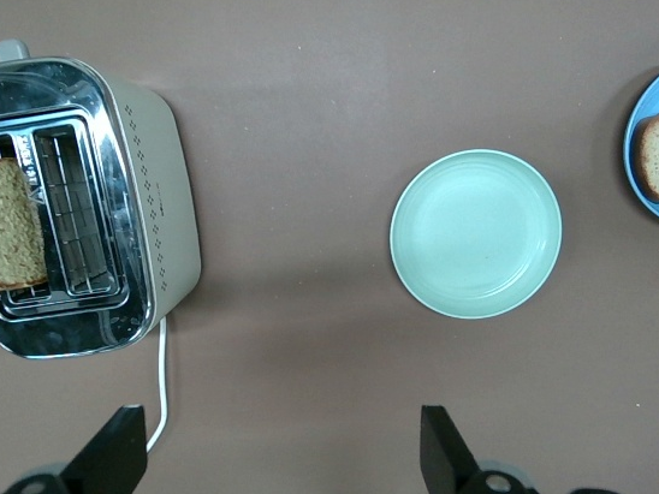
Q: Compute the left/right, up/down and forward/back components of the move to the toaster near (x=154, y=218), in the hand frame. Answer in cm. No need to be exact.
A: left 13 centimetres; up 6 centimetres; forward 26 centimetres
